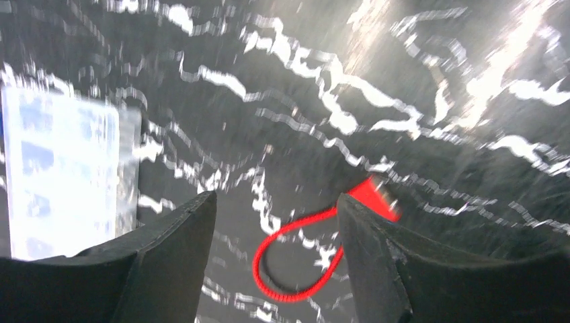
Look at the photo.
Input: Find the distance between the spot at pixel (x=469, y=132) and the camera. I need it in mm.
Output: Roughly 188 mm
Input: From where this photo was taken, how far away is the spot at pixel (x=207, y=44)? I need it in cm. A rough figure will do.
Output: Roughly 24 cm
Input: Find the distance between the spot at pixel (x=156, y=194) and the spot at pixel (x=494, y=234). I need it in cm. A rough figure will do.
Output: Roughly 28 cm
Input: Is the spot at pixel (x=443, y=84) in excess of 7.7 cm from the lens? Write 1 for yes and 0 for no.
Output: 1
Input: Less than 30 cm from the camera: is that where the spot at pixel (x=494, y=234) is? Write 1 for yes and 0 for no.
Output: 1
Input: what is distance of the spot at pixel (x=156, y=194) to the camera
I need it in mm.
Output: Roughly 289 mm
